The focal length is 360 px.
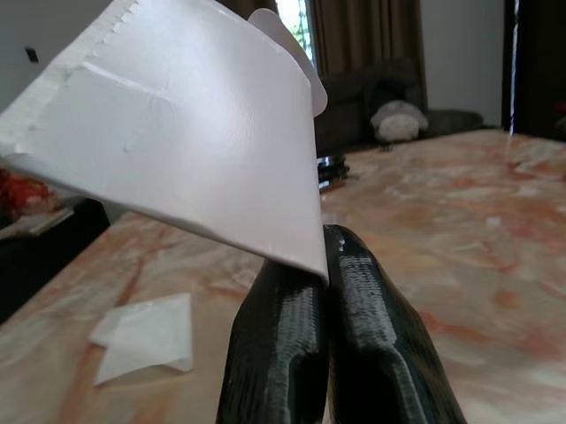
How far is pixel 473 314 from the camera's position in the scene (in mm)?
290

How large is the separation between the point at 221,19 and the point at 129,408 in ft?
0.928

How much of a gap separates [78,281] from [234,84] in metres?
0.516

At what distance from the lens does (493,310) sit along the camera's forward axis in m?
0.290

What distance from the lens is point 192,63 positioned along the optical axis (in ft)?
0.281

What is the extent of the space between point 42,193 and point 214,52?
1.987 metres

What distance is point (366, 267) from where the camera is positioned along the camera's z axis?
6.8 cm

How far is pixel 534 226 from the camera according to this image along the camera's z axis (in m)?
0.399

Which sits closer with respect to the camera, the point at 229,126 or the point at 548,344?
the point at 229,126

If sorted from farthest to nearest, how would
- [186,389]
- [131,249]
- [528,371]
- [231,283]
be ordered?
[131,249]
[231,283]
[186,389]
[528,371]

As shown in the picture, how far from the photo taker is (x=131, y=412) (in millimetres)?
268

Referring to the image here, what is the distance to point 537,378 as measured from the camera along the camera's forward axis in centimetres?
22.7

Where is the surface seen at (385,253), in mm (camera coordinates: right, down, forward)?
(116, 50, 406)

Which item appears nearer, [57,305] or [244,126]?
[244,126]

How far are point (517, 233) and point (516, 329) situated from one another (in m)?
0.164

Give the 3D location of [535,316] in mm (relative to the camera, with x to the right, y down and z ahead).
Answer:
(196, 84, 274)

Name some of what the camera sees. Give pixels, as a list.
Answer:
- white folded paper sheet (186, 132)

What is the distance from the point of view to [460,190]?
0.538 metres
